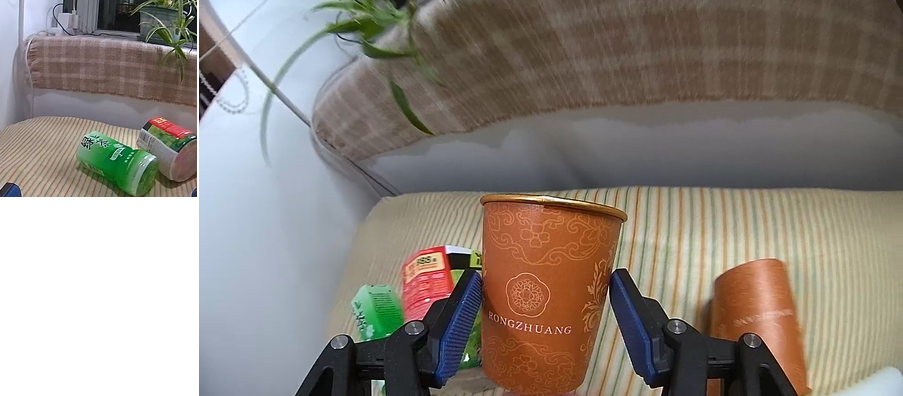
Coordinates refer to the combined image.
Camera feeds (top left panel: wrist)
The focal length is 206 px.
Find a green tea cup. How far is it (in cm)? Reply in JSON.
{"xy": [118, 166], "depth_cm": 27.3}
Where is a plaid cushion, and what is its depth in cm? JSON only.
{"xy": [120, 70], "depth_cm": 46.9}
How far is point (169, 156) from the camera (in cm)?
28.5
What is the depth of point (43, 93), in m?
0.527
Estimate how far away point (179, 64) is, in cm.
36.7
